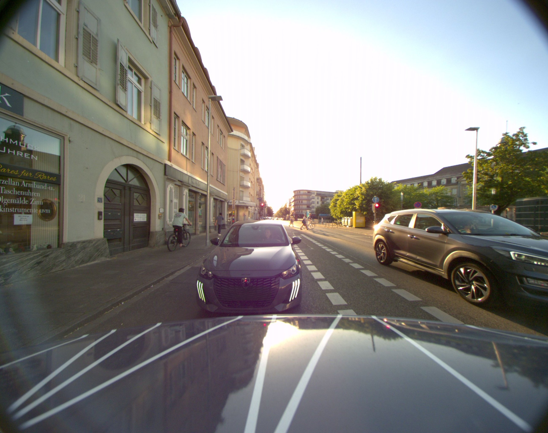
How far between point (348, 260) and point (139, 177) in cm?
878

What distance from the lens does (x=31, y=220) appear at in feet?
13.6

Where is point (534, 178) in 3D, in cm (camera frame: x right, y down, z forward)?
(1707, -263, 1264)

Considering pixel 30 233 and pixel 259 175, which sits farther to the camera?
pixel 259 175

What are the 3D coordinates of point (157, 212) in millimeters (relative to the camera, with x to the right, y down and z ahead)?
(-5261, -285, 8625)

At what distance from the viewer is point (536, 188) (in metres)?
13.1

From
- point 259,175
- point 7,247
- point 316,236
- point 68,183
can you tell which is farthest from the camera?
point 259,175

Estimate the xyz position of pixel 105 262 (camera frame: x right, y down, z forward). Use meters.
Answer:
(-5.19, 1.35, 5.90)

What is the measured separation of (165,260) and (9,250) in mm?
3481

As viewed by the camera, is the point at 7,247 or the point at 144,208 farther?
the point at 144,208

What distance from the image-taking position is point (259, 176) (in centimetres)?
6554

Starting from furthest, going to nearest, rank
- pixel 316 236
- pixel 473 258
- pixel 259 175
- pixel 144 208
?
pixel 259 175 > pixel 316 236 > pixel 144 208 > pixel 473 258

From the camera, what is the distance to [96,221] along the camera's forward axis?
5.58 meters

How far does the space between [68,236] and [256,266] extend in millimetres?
5290

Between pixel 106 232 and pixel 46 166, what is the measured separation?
7.82 ft

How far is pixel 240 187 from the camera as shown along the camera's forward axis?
3773cm

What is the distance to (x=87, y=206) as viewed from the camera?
5381mm

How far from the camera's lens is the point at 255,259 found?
3.33 metres

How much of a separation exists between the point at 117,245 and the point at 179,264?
2.53 metres

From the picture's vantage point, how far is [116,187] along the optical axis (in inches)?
261

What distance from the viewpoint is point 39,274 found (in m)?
4.20

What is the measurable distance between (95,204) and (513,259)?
30.2ft

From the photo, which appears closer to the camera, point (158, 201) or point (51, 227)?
point (51, 227)
